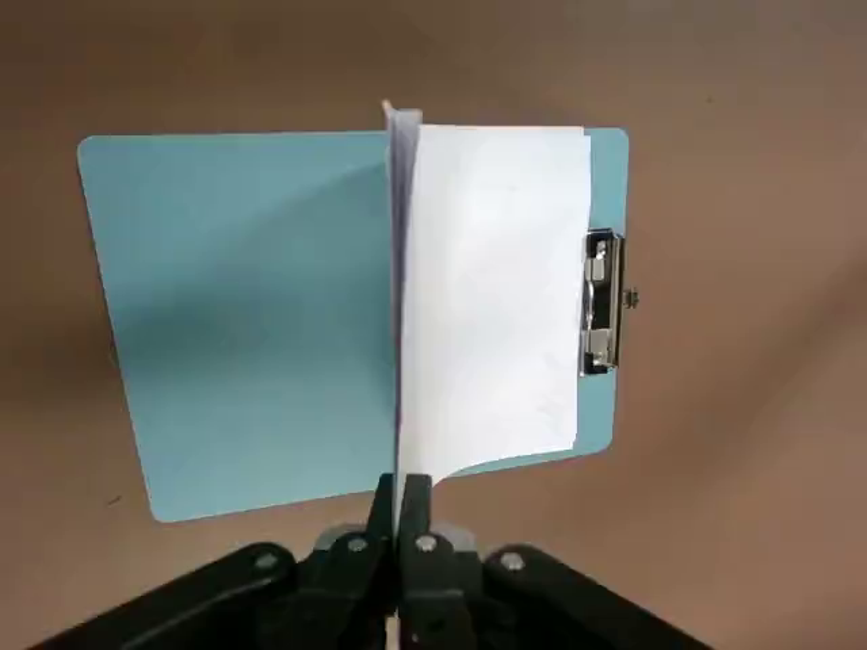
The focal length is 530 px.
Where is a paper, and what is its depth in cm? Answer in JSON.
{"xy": [497, 213], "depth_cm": 31.6}
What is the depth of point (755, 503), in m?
0.44
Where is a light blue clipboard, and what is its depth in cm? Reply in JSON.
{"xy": [245, 243], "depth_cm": 29.1}
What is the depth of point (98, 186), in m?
0.27
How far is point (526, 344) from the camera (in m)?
0.34
